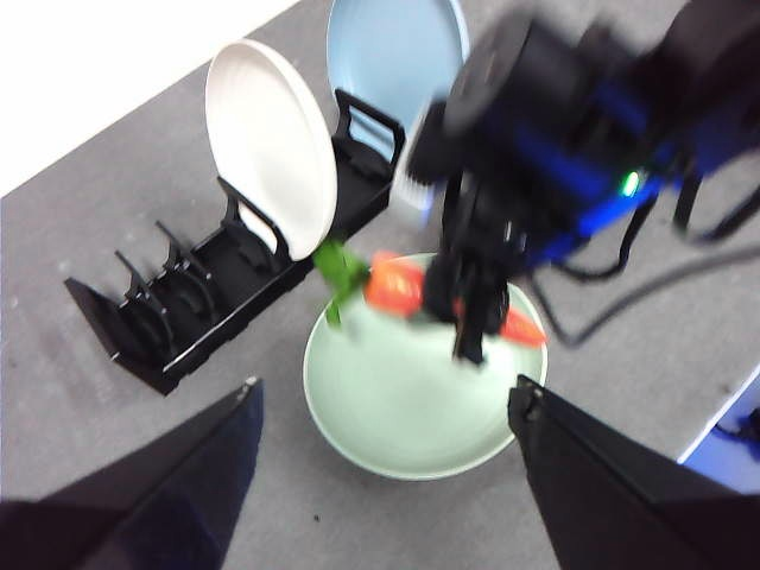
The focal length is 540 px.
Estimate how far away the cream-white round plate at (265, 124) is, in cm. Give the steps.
Physical size ≈ 19.3 cm
Opposite edges: (230, 44), (313, 250)
Apparent size = √((313 − 230)² + (250 − 44)²) = 222 px
Depth = focal length × physical size ÷ apparent size = 540 × 19.3 ÷ 222 = 46.9 cm
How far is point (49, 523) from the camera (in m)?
0.060
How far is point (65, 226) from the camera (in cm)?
66.4
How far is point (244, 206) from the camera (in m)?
0.561
